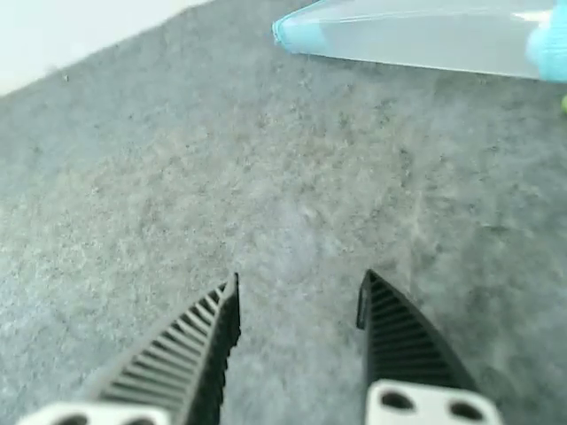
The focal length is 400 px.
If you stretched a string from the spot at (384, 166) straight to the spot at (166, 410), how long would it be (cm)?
17.8

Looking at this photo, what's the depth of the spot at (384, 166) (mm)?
222

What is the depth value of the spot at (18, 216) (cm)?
32.4

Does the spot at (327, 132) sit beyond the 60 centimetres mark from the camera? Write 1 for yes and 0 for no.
0

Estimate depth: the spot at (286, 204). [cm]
23.7

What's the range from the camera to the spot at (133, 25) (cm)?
40.2

